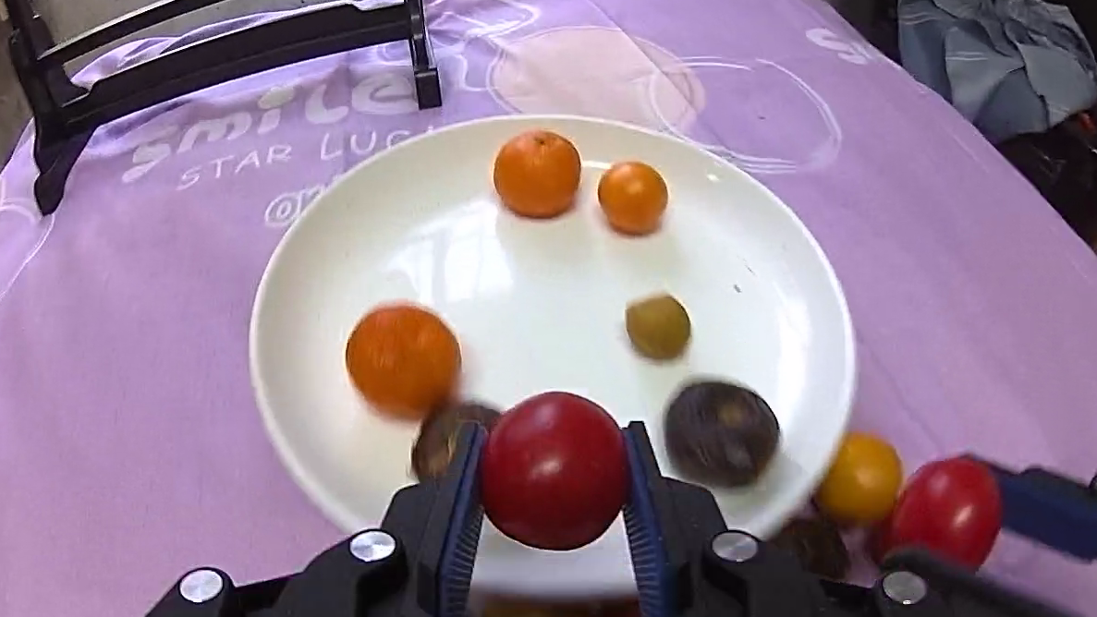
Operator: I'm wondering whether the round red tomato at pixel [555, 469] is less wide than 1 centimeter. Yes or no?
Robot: no
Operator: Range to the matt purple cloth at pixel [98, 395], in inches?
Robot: 8.7 inches
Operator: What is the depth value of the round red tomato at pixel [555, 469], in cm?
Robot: 10.2 centimeters
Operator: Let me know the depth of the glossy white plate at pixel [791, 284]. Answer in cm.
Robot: 25.4 centimeters
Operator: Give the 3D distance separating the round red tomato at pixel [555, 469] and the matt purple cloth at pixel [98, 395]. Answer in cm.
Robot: 26.1 centimeters
